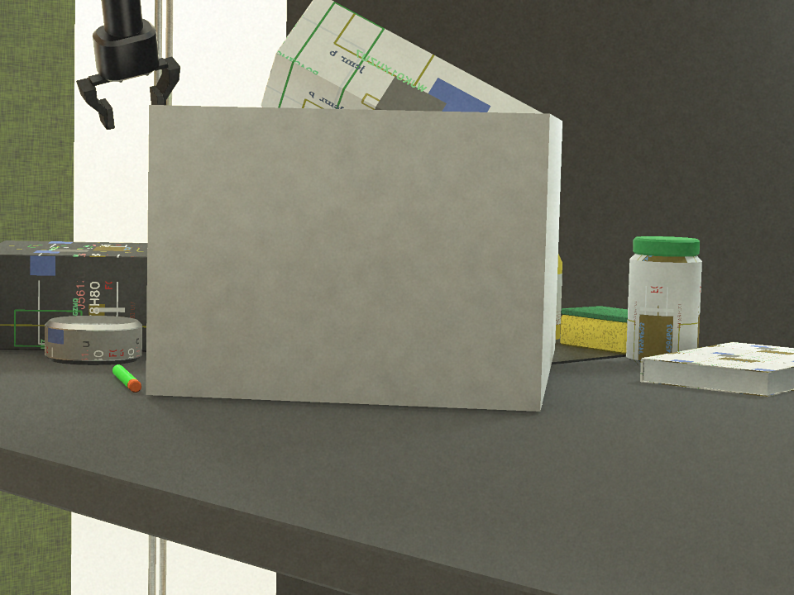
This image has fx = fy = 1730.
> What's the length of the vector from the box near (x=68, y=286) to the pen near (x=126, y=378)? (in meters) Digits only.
0.24
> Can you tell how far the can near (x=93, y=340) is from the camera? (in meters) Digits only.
1.49
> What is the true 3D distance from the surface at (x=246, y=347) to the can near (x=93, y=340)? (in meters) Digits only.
0.24
